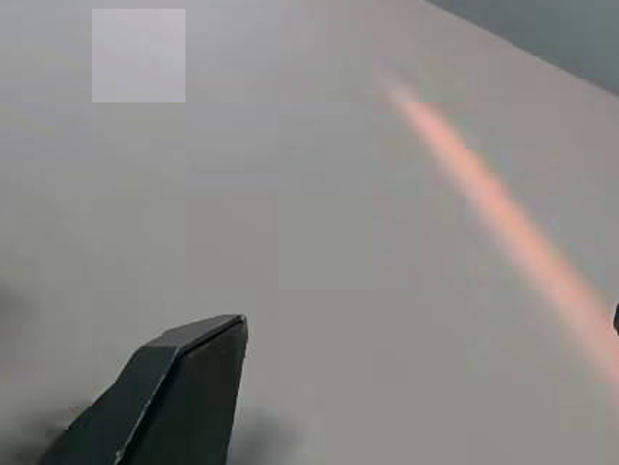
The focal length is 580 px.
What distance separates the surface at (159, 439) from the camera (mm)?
About 67 millimeters

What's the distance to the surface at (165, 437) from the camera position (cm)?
About 6.9 centimeters

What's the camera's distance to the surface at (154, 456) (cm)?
About 6.6 centimeters

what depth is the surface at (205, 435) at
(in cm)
About 8.2 centimeters

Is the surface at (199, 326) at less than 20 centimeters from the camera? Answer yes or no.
Yes

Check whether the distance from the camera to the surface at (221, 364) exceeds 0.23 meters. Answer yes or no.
No

